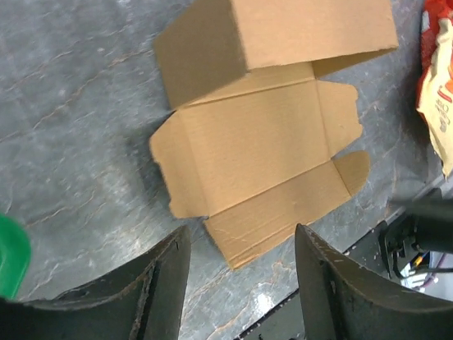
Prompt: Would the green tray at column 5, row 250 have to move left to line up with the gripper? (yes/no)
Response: no

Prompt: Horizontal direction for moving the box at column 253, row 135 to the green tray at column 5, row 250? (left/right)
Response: left

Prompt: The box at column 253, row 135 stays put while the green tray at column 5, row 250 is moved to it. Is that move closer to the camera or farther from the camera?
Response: farther

